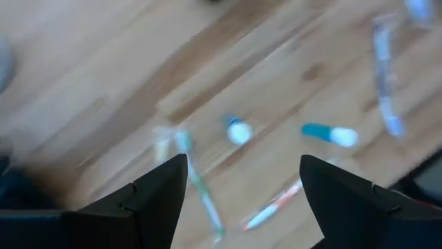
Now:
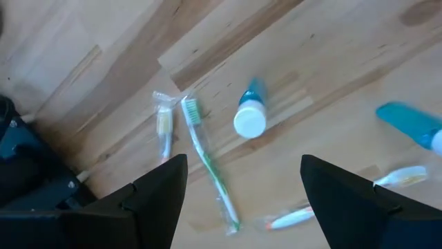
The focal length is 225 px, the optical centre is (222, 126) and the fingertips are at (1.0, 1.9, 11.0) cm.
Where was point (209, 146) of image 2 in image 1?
[198, 167]
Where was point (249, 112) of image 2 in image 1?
[239, 128]
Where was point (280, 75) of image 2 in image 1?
[243, 112]
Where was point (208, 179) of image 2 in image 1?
[197, 195]
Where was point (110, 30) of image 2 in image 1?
[116, 85]
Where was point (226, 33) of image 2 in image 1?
[207, 86]
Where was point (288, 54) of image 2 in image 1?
[246, 99]
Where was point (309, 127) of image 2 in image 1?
[264, 145]
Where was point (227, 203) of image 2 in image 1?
[213, 214]
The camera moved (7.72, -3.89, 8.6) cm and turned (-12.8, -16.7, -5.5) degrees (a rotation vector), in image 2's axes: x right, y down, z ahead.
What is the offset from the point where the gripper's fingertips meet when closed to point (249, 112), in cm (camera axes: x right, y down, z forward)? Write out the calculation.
In image 1: (239, 128)
Lens distortion: small
Corrected for the turn = (239, 128) rotated by (12.8, 16.7, 5.5) degrees = (312, 80)
Disparity in x = 312 - 249 = 63 px
Pixels from centre = 312 - 222 = 90 px
Depth = (focal length × move right - pixels from centre × move ahead) / disparity = (225 × 7.72 - 90 × 8.6) / 63 = (1737 - 774) / 63 = 963 / 63 = 15.3 cm
Right of the camera = (x - centre x) × depth / focal length = (249 - 222) × 15.3 / 225 = 1.8 cm
Down from the camera = (y - centre y) × depth / focal length = (112 - 126) × 15.3 / 225 = -1.0 cm
Offset = (right, down, depth) - fingertips = (1.8, -1.0, 15.3) - (1.0, 1.9, 11.0) = (0.8, -2.9, 4.3) cm
Between the fingers? no
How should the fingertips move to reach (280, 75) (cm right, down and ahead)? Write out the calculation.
In image 1: (243, 112)
Lens distortion: small
Corrected for the turn = (243, 112) rotated by (12.8, 16.7, 5.5) degrees = (320, 62)
Disparity in x = 320 - 280 = 40 px
Pixels from centre = 320 - 222 = 98 px
Depth = (focal length × move right - pixels from centre × move ahead) / disparity = (225 × 7.72 - 98 × 8.6) / 40 = (1737 - 842.8) / 40 = 894.2 / 40 = 22.4 cm
Right of the camera = (x - centre x) × depth / focal length = (280 - 222) × 22.4 / 225 = 5.8 cm
Down from the camera = (y - centre y) × depth / focal length = (75 - 126) × 22.4 / 225 = -5.1 cm
Offset = (right, down, depth) - fingertips = (5.8, -5.1, 22.4) - (1.0, 1.9, 11.0) = (4.8, -7.0, 11.4) cm
Between the fingers? no
